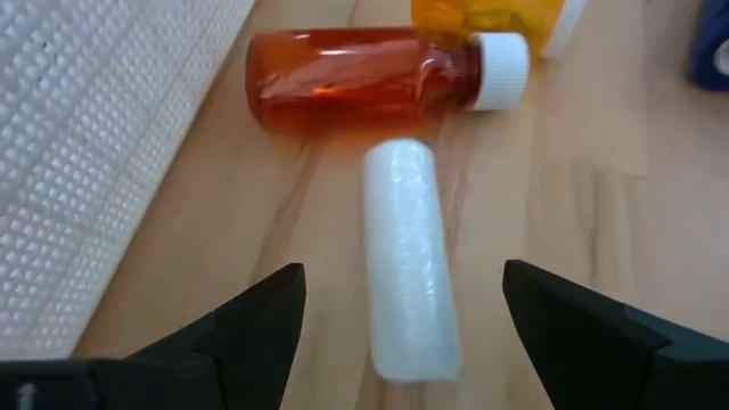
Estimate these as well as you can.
In the picture, if the dark blue bandage roll slid a little to the left, would the sideways gap between the dark blue bandage roll and the white tube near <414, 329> widen?
no
With x increasing toward the image's left edge, which of the red bottle near <350, 78> or the dark blue bandage roll has the smaller x?
the dark blue bandage roll
Calling sorted(objects, key=lambda o: o.y) on pixel coordinates with y pointing down, which is first, the white tube or the red bottle near <350, 78>?
the red bottle
